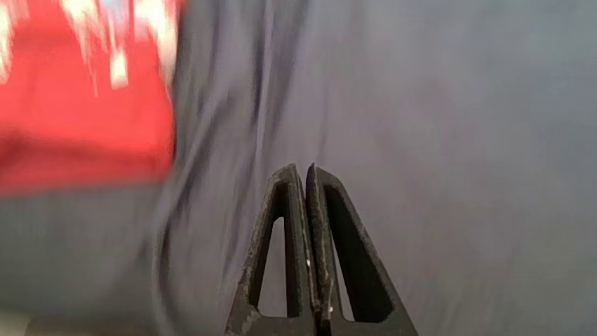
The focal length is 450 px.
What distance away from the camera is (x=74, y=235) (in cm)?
29.9

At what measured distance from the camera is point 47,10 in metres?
0.281

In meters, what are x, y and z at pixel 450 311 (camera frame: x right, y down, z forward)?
(0.101, 0.097, 0.308)

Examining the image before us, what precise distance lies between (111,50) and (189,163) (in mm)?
86

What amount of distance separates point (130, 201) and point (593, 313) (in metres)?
0.326

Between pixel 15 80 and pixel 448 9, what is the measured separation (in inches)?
12.16

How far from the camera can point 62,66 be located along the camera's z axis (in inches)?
10.65

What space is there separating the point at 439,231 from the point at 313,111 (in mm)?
113

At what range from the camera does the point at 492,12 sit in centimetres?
36.5

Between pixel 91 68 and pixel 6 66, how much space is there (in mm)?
49

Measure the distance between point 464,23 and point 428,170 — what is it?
12.9cm

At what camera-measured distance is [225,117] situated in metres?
0.299

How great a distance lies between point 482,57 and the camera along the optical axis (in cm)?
34.2

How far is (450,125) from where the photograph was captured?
317 millimetres

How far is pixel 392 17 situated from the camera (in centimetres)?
35.6

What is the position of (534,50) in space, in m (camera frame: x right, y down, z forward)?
(0.169, -0.084, 0.347)

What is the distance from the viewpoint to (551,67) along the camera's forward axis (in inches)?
13.42

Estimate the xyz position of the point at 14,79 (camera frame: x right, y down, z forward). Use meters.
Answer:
(-0.171, -0.053, 0.262)
